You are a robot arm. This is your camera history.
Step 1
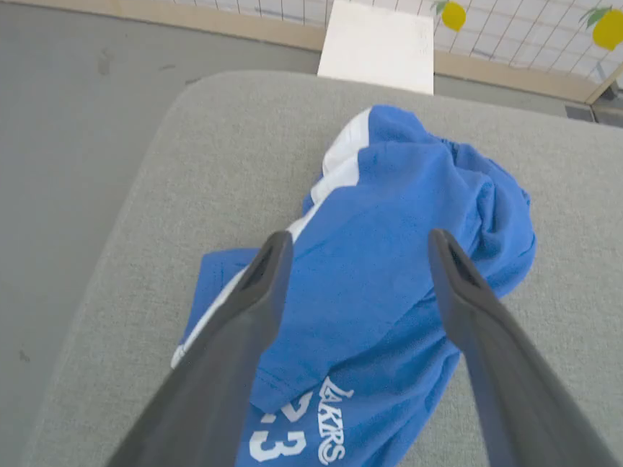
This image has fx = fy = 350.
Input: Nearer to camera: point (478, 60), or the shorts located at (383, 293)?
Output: The shorts located at (383, 293), by the look of it.
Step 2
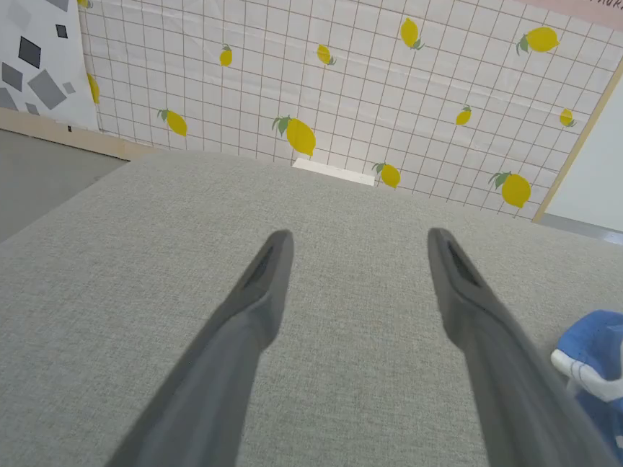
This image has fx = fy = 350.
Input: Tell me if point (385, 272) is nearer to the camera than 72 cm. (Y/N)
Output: Y
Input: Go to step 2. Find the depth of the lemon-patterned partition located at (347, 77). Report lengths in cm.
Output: Depth: 81.3 cm.
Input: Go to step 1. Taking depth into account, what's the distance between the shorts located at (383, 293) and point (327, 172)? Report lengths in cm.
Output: It comes to 11.2 cm.
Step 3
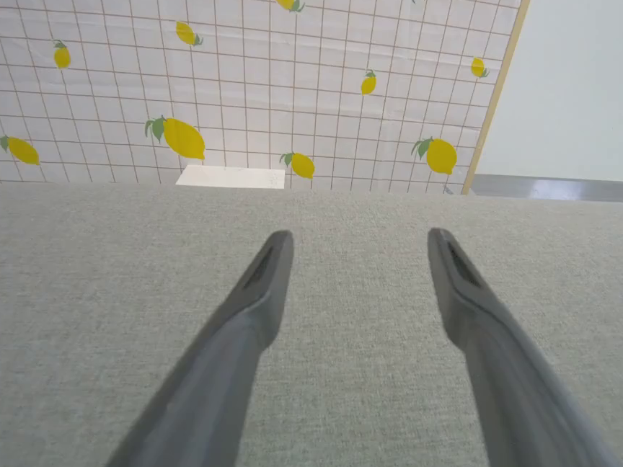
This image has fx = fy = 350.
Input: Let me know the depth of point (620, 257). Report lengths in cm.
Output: The depth is 25.1 cm.
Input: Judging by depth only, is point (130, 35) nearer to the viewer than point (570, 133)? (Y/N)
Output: Y
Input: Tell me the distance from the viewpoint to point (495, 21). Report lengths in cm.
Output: It's 64.9 cm away.
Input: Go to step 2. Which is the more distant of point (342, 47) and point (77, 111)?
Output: Point (77, 111) is deeper.
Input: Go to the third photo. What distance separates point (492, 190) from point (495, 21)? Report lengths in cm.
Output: About 57.1 cm apart.
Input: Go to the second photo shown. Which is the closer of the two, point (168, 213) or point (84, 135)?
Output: Point (168, 213), it seems.
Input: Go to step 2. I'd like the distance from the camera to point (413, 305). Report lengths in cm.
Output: I'd estimate 26.5 cm.
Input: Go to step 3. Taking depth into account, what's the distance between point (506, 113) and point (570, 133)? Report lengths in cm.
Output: Roughly 24.0 cm.
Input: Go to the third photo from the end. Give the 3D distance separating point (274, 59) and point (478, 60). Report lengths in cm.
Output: They're about 48.4 cm apart.
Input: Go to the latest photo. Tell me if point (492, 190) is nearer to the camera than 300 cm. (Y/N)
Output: Y
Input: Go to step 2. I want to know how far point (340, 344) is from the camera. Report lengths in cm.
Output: Around 23.2 cm.
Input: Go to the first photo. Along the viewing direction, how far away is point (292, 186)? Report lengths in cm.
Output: It's 29.7 cm away.
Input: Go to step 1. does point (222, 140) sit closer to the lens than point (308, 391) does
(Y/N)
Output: N
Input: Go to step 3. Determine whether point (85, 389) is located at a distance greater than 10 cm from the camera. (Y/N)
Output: Y
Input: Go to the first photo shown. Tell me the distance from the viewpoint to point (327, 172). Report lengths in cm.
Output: Close to 26.9 cm.
